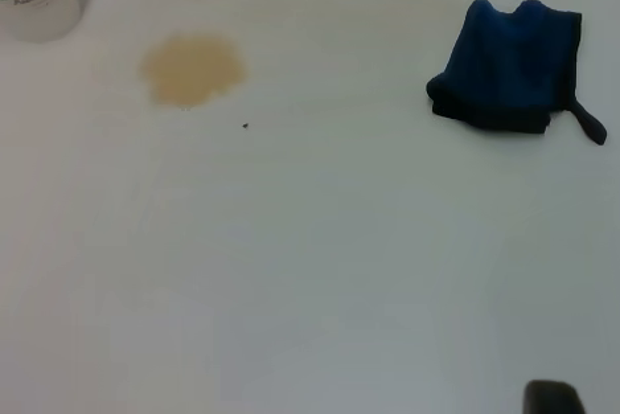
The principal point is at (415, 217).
Express the location of the stain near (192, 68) relative to the camera as a 3D vector in centimeters, with the axes being x right, y down, z forward. Answer: (-17.3, -11.6, 62.7)
Suppose the camera sits at the origin with axes x right, y down, z forward. Where, in centimeters, is the blue rag? Answer: (7.0, -10.7, 60.4)
Express the location of the cup relative to the camera as a 3D vector in centimeters, with the axes being x right, y down, z forward. Answer: (-28.3, -16.0, 61.2)
